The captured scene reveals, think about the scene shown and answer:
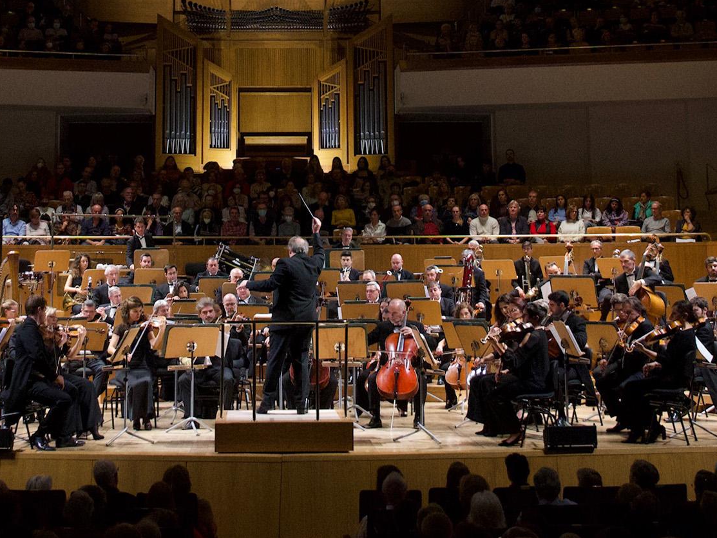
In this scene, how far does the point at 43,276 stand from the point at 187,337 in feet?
15.4

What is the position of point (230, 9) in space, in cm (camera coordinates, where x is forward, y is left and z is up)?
(1730, 226, 458)

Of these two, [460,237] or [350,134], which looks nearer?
[460,237]

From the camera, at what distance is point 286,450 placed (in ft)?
21.2

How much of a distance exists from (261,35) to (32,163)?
15.0 feet

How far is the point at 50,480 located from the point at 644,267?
7282mm

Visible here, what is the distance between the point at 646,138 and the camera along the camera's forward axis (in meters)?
16.9

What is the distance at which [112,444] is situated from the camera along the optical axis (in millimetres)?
6826

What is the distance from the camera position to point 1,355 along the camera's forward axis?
781cm

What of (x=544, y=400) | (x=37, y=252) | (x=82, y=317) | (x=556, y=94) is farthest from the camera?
(x=556, y=94)

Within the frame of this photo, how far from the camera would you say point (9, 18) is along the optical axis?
16.0m

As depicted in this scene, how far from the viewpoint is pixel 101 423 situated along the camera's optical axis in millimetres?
7756

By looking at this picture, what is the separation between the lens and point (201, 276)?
10.5 meters

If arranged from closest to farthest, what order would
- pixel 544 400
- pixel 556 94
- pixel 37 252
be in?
pixel 544 400
pixel 37 252
pixel 556 94

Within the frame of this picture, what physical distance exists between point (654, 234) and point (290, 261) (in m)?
6.43

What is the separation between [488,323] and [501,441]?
197 cm

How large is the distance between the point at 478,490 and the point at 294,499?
188cm

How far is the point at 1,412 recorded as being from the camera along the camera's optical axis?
6.71m

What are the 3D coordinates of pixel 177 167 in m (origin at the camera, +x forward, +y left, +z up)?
(15.85, 2.93, 1.64)

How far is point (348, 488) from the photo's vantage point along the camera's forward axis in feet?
20.8

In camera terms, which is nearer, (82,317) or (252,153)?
(82,317)

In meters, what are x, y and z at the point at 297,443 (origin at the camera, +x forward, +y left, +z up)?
(6.46, 0.40, -1.14)

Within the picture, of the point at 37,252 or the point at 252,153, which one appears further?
the point at 252,153
